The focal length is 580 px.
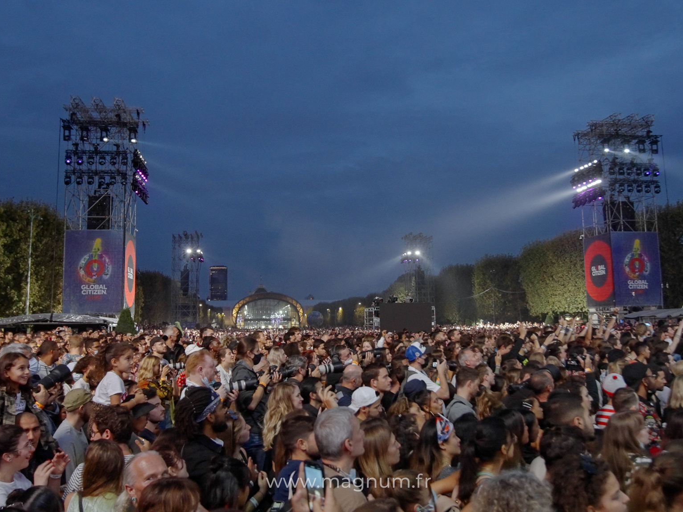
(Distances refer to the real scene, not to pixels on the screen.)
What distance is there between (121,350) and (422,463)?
326 centimetres

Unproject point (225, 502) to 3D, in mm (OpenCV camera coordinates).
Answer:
(-697, 1483, 3468)

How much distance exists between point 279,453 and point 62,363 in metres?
5.34

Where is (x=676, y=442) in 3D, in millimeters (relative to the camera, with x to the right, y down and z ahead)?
(1883, 1051, 3213)

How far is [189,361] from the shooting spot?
5.04 metres

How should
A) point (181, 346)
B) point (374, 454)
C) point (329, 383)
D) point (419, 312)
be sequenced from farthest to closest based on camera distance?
1. point (419, 312)
2. point (181, 346)
3. point (329, 383)
4. point (374, 454)

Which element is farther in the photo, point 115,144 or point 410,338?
point 115,144

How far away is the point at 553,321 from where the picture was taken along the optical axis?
42.2 m

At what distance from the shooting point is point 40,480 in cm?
361

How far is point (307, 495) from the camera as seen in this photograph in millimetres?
2742

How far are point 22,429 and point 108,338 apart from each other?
10357 millimetres

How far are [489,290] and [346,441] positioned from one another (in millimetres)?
56310

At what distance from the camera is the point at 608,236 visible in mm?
35656

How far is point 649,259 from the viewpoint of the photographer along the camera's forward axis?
35.2m

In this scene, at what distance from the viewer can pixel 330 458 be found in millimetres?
3140

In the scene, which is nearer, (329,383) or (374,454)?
(374,454)

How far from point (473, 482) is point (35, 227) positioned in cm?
4014

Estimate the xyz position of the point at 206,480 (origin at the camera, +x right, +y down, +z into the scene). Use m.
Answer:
(-0.84, 1.40, 3.60)

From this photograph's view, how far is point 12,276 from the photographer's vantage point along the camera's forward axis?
3499 centimetres

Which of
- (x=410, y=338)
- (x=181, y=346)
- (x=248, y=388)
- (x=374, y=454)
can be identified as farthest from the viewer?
(x=410, y=338)

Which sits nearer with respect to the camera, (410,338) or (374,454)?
(374,454)

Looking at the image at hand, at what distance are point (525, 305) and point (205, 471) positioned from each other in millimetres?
54360

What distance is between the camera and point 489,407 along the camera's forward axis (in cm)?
529
